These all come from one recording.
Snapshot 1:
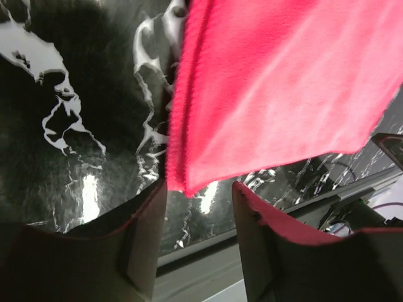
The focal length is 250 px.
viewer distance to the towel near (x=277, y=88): 0.168 m.
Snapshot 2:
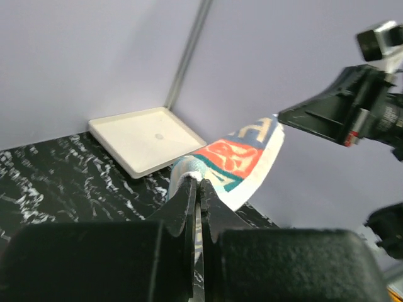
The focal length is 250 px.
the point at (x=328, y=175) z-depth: 0.815 m.
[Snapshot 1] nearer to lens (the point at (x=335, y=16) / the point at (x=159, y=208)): The point at (x=159, y=208).
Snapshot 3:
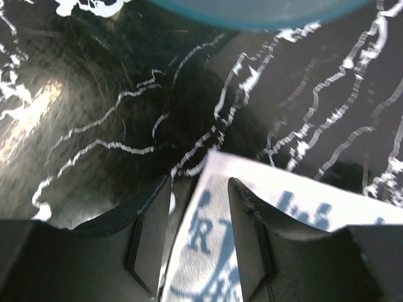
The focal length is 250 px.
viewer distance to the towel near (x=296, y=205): 0.192 m.
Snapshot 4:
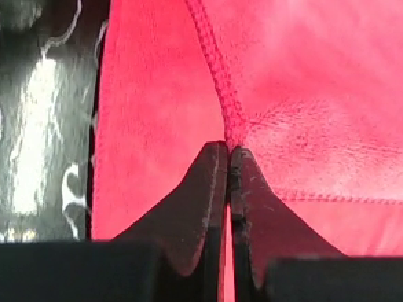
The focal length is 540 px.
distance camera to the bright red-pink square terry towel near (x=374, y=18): 0.287 m.
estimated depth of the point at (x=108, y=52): 0.257 m.
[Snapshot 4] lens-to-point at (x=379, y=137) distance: 0.195 m.
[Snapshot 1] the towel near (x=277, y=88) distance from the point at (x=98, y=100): 0.115 m.
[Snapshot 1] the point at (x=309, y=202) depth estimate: 0.386 m.
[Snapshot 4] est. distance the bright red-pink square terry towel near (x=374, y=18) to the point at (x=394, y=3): 0.023 m.
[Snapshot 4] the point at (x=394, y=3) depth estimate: 0.299 m.
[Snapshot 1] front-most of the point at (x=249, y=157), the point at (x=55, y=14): The point at (x=55, y=14).
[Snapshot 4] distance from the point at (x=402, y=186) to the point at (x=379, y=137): 0.021 m.
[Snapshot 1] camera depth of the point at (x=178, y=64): 0.128 m.
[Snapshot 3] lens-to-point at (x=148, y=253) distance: 0.096 m.
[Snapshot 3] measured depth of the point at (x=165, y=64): 0.141 m.
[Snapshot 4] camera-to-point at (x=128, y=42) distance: 0.260 m.
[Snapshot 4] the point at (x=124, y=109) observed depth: 0.270 m.
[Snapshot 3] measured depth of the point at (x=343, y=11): 0.166 m.
